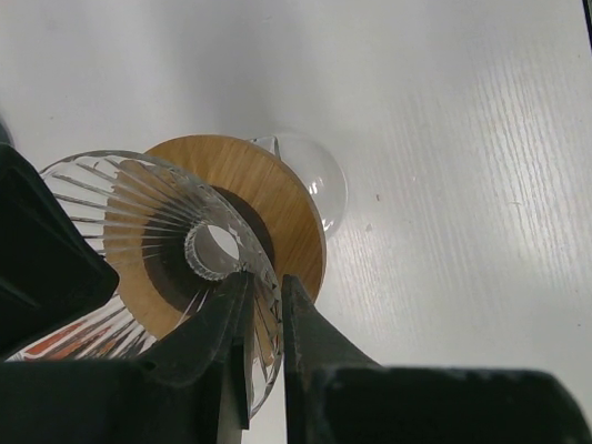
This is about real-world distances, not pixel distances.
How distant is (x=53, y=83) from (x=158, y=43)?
0.10 meters

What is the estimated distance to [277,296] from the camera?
0.525 feet

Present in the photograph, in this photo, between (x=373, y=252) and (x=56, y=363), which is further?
(x=373, y=252)

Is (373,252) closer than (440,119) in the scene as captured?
No

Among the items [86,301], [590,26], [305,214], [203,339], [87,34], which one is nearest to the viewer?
[203,339]

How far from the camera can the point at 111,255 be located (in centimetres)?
18.2

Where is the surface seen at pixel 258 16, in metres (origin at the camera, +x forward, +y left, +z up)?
(0.296, 0.026, 0.140)

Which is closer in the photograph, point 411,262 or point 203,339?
point 203,339

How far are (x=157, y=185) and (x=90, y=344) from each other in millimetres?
70

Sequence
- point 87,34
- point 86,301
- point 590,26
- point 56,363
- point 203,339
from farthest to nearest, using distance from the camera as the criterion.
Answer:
point 87,34 > point 590,26 > point 86,301 > point 203,339 > point 56,363

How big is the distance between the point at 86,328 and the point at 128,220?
0.153 feet

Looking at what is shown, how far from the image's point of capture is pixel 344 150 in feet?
0.99

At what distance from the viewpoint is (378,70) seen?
0.941ft

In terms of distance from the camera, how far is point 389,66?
0.935 ft

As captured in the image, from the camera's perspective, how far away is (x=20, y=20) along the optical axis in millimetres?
334

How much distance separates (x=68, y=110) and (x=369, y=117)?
0.772 ft

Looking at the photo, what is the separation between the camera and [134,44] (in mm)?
318

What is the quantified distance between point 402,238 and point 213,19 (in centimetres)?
20.1

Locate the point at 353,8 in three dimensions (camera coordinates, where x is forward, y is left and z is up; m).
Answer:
(0.283, -0.037, 0.138)

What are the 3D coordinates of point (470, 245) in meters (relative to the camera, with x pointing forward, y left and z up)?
(0.296, -0.118, -0.016)

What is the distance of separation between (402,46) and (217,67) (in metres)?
0.13

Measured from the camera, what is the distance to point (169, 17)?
12.15 inches

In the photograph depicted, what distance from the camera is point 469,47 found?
273 mm
